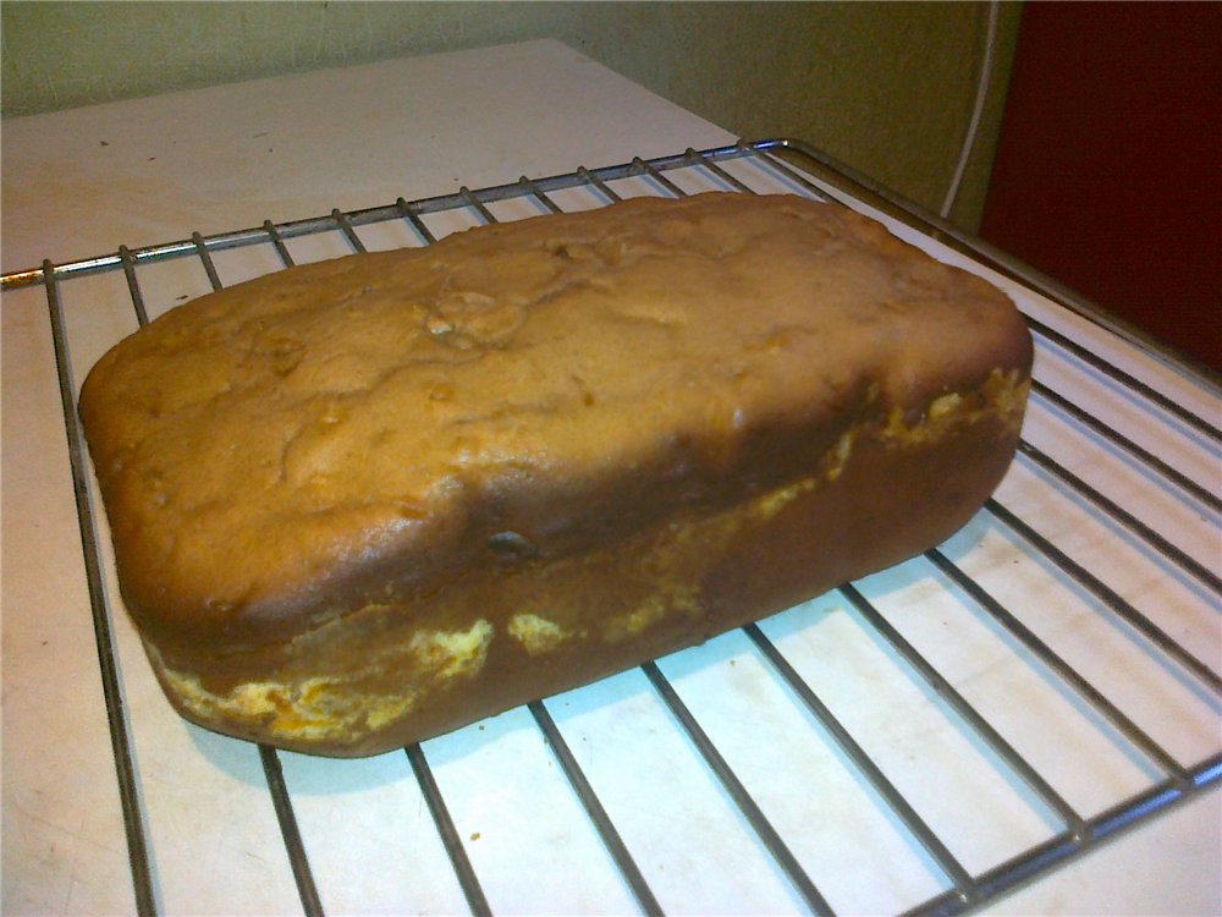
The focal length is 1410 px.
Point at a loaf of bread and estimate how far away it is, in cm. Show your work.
Position in the image: (534, 457)
Opposite edges: (116, 553), (1025, 347)
Apparent span = sqrt((1025 - 116)^2 + (553 - 347)^2) = 932 px
Real span ≈ 23.0 cm
Distance = focal length * real span / apparent span = 1410 * 23.0 / 932 = 34.8 cm
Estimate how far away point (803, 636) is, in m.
0.38
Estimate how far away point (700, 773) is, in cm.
34.5
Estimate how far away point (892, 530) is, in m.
0.38
